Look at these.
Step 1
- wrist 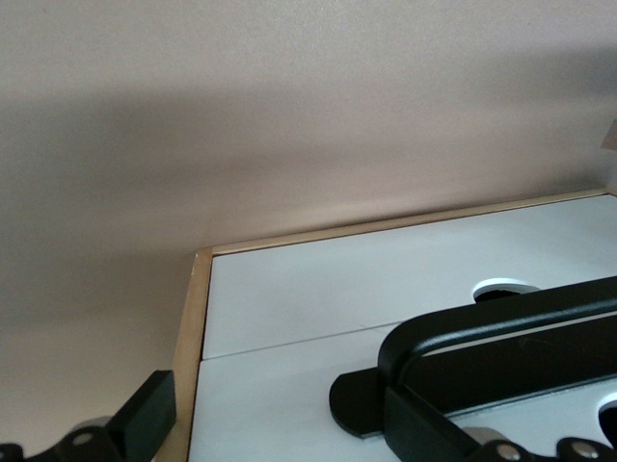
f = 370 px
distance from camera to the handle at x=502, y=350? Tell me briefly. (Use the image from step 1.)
Looks like 151 mm.
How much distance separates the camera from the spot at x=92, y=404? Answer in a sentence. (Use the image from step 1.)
Its depth is about 321 mm.
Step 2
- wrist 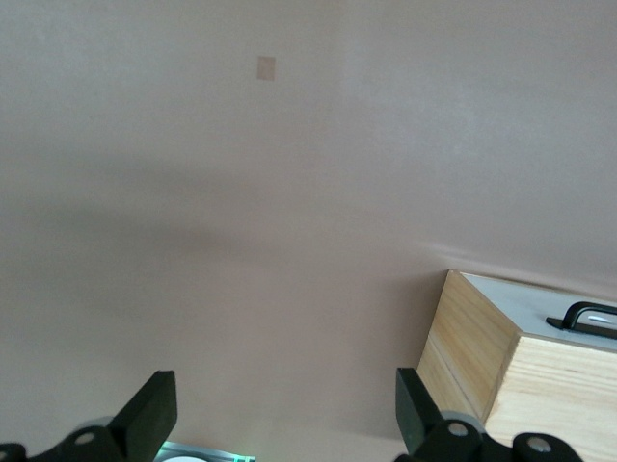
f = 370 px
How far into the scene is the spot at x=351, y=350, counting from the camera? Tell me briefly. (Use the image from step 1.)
Maybe 182 mm.
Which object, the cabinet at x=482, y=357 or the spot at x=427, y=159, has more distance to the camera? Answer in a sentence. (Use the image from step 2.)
My answer is the spot at x=427, y=159.
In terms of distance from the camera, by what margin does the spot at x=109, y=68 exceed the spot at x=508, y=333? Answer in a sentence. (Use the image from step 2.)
The spot at x=109, y=68 is 102 mm farther back.
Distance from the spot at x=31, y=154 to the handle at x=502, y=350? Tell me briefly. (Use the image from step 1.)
Roughly 279 mm in a straight line.
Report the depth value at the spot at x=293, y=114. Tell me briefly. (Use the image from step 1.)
About 248 mm from the camera.
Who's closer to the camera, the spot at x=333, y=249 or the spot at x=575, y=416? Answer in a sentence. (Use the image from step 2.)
That would be the spot at x=575, y=416.
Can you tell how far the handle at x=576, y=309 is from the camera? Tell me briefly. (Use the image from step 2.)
Estimated at 429 mm.
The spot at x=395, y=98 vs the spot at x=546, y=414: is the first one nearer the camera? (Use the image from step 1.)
No.
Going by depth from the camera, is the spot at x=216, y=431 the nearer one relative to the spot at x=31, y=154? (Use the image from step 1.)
Yes.
